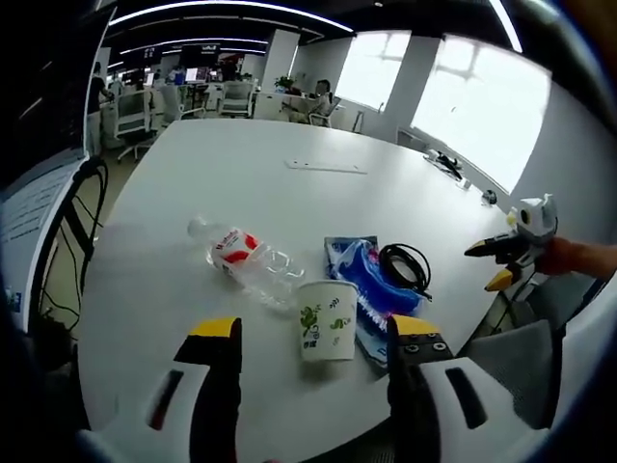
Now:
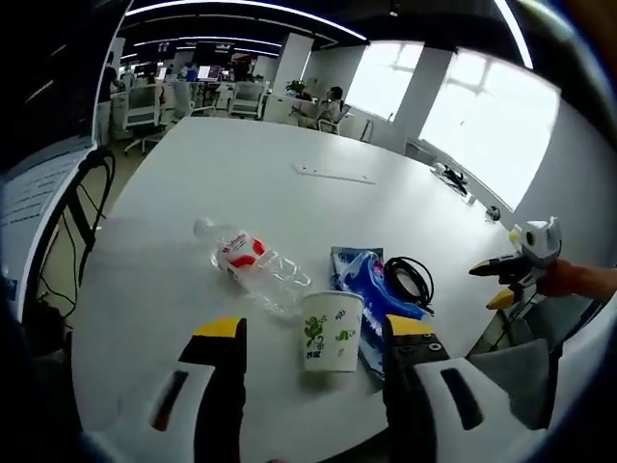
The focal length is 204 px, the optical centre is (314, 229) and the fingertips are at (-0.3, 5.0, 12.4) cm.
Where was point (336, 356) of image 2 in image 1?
[332, 344]
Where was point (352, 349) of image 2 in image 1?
[348, 337]
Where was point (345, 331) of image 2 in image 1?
[340, 319]
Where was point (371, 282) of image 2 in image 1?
[366, 269]
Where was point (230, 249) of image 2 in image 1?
[223, 245]
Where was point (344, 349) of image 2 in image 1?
[340, 337]
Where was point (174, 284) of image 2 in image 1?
[170, 284]
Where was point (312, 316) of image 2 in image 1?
[306, 306]
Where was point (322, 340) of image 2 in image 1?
[317, 330]
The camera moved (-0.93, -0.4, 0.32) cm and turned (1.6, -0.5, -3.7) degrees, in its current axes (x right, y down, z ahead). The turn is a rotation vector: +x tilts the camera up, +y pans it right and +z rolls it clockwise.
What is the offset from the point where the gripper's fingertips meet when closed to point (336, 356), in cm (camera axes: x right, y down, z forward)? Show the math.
In image 1: (332, 344)
Lens distortion: too large to triangulate
Depth by eye ≈ 15.9 cm
Right of the camera ≈ 2.0 cm
Down from the camera ≈ 11.5 cm
Offset = (right, down, depth) − fingertips = (2.0, 11.5, 15.9) − (-0.3, 5.0, 12.4) = (2.3, 6.5, 3.5) cm
Is that point where the fingertips would close? no
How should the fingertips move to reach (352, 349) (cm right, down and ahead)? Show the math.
In image 1: (348, 337)
Lens distortion: too large to triangulate
Depth by eye ≈ 16.7 cm
Right of the camera ≈ 3.6 cm
Down from the camera ≈ 11.4 cm
Offset = (right, down, depth) − fingertips = (3.6, 11.4, 16.7) − (-0.3, 5.0, 12.4) = (3.9, 6.4, 4.3) cm
Is that point where the fingertips would close? no
